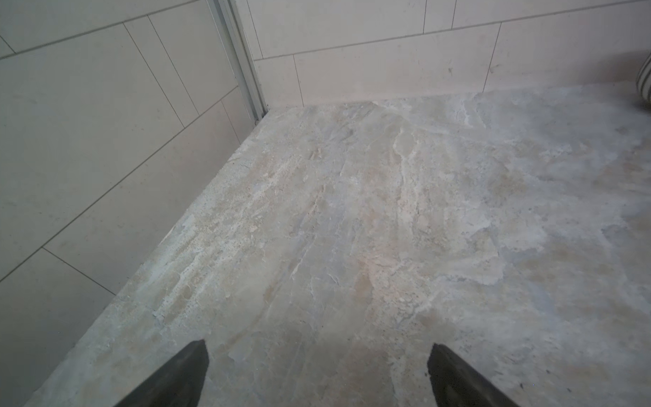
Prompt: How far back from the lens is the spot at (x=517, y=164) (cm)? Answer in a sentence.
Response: I'd estimate 22.8 cm.

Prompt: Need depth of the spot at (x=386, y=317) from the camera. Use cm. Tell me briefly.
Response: Approximately 15.4 cm.

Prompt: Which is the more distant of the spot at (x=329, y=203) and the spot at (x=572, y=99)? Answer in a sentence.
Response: It's the spot at (x=572, y=99).

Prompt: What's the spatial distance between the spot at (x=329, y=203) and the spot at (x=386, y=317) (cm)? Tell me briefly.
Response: Close to 11.4 cm.

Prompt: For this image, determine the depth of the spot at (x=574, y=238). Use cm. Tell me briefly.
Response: Roughly 16.9 cm from the viewpoint.

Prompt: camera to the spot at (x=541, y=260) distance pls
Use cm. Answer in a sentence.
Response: It's roughly 16.3 cm from the lens.

